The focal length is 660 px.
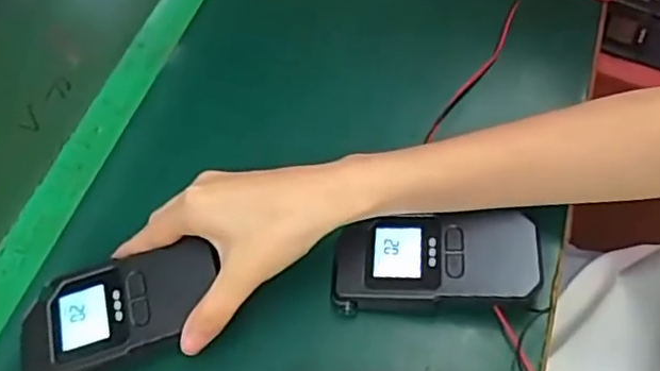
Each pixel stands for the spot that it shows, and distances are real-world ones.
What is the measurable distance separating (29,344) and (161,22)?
261 millimetres

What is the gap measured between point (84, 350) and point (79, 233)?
0.090 meters

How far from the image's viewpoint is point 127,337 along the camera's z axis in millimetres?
377

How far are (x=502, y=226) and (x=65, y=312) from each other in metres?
0.256

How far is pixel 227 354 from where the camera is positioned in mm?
398

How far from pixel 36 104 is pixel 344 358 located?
0.302 metres

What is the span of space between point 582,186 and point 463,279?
0.285ft

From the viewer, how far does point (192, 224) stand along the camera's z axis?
0.370 metres

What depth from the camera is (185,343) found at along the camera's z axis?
369 millimetres

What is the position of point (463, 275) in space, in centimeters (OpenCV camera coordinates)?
(7.5, 4.9, 38.2)

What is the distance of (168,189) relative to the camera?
1.502 feet

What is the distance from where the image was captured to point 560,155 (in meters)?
0.367

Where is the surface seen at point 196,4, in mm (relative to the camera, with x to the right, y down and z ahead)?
(-109, -148, 518)

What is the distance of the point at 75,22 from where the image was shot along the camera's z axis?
1.806 ft

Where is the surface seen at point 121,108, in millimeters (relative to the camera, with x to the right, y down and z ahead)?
(-155, -58, 483)

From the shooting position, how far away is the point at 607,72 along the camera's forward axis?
2.069ft

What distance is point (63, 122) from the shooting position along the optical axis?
19.35 inches
